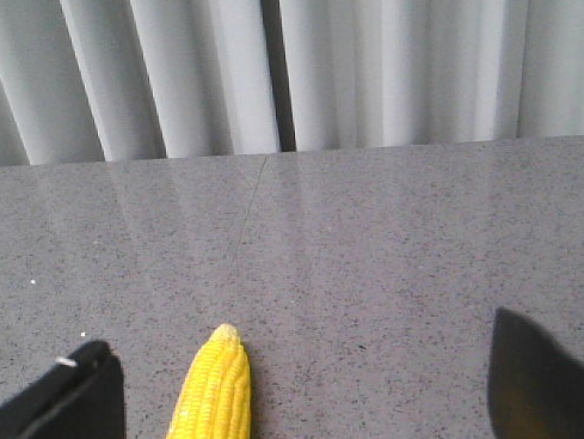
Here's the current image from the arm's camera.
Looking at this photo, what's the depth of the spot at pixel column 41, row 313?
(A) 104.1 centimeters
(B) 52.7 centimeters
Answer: B
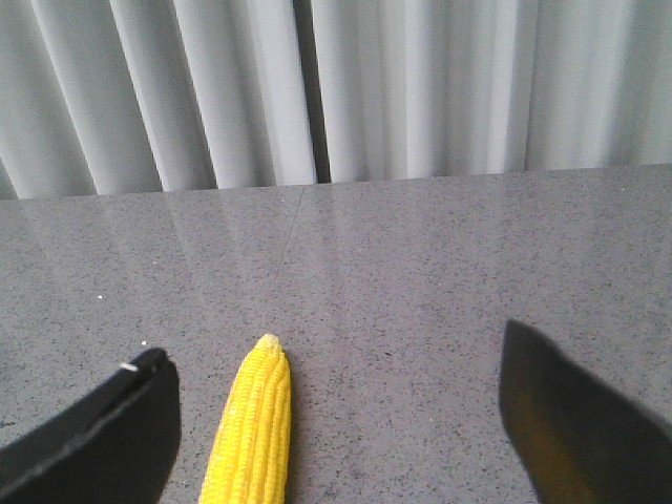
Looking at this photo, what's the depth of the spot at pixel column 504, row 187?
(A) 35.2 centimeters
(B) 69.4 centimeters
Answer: B
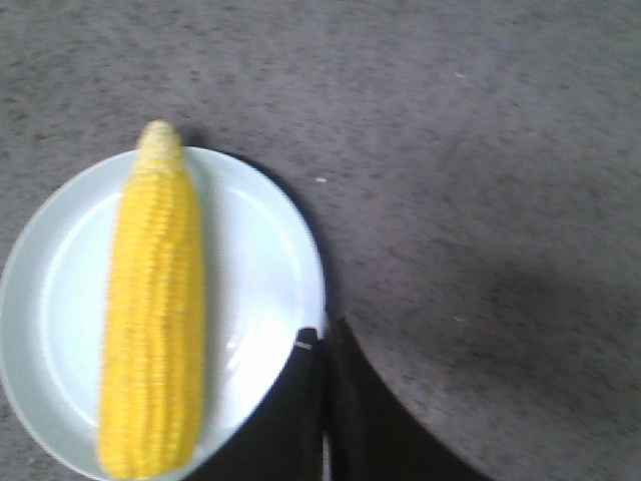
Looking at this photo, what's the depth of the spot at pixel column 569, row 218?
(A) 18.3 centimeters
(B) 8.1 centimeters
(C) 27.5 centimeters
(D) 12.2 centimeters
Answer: C
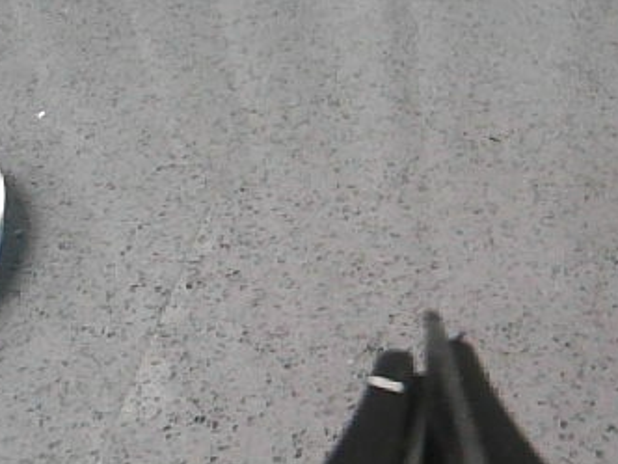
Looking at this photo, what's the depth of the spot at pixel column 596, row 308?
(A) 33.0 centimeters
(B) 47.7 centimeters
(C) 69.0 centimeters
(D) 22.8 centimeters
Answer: A
